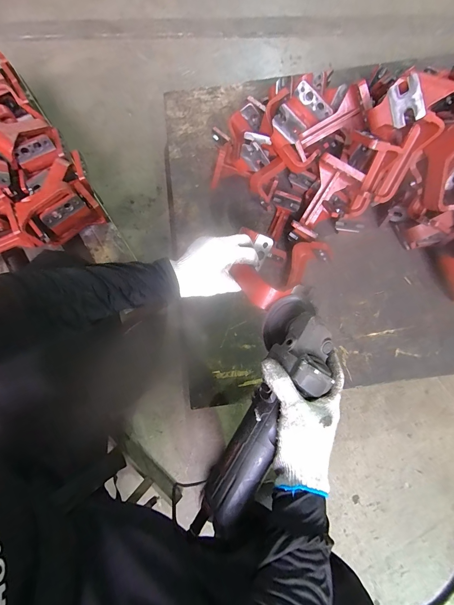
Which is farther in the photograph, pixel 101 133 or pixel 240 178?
pixel 101 133

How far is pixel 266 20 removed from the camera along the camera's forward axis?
1191mm

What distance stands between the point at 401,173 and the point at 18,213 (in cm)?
92.4

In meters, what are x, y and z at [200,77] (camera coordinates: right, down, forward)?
(-0.107, -0.897, 1.130)

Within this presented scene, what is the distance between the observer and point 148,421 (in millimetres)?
754

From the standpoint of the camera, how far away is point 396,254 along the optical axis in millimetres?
731

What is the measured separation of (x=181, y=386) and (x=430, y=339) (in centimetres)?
63.7

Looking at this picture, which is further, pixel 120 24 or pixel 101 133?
pixel 120 24

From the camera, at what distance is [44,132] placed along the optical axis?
0.788 metres

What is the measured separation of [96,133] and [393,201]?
1.036 metres

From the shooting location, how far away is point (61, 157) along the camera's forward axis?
2.506 feet

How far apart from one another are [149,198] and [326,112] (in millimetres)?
582

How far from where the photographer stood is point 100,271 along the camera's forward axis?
38.0 cm

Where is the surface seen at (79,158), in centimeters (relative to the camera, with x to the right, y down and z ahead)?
(-41.4, -40.3, 79.2)

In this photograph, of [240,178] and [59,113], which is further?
[59,113]

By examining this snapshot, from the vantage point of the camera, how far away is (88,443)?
685 millimetres

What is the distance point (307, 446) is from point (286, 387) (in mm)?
62

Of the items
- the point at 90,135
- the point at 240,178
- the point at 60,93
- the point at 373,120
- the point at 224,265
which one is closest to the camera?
the point at 224,265

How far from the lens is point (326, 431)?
0.312m

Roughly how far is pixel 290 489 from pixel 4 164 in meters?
0.963

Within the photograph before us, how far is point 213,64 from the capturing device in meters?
1.187

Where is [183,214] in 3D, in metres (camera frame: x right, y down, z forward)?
(-0.124, -0.252, 0.805)

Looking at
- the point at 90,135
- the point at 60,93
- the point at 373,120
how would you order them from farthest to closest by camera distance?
1. the point at 60,93
2. the point at 90,135
3. the point at 373,120
